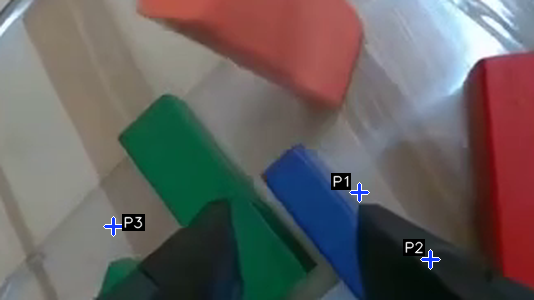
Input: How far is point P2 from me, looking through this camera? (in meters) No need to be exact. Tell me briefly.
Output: It's roughly 0.08 m from the lens.
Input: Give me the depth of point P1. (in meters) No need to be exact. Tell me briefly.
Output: Point P1 sits about 0.17 m away.
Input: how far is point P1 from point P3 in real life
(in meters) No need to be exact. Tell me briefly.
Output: Roughly 0.09 m in a straight line.
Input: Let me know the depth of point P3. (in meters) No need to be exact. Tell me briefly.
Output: Estimated at 0.19 m.
